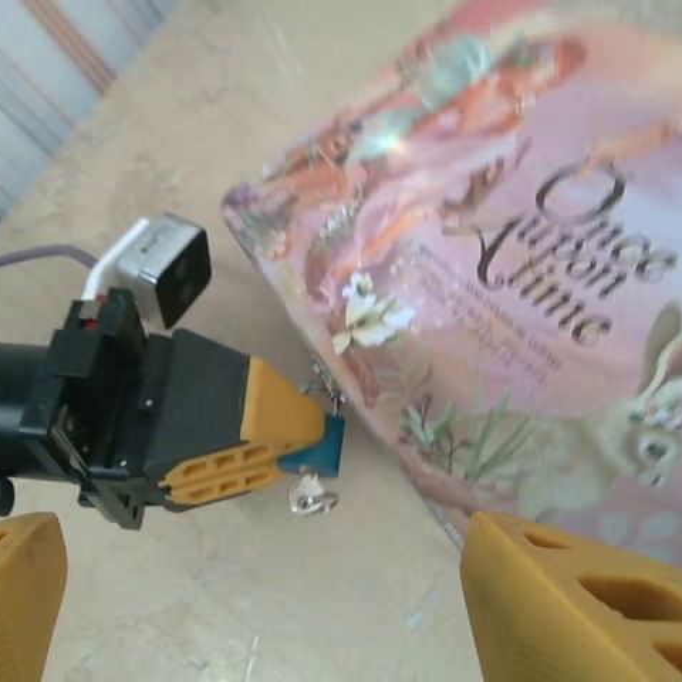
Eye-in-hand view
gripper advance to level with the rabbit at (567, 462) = 2.3 inches
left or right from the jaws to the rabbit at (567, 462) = right
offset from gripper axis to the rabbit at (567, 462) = right by 3.4 inches / down by 1.3 inches
